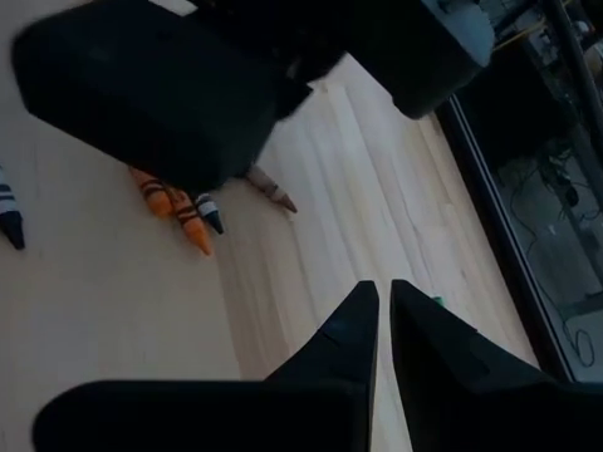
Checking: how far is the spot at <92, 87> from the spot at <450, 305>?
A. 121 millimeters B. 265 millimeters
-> B.
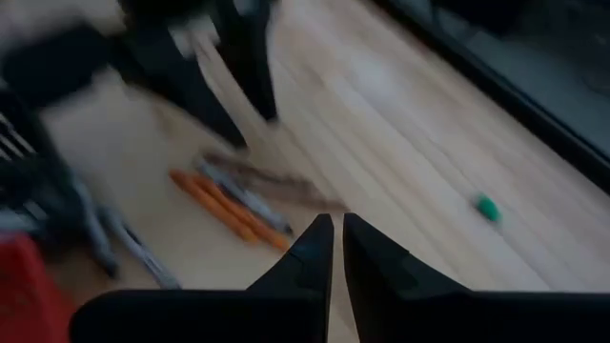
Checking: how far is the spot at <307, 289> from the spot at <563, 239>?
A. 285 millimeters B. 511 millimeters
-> A.
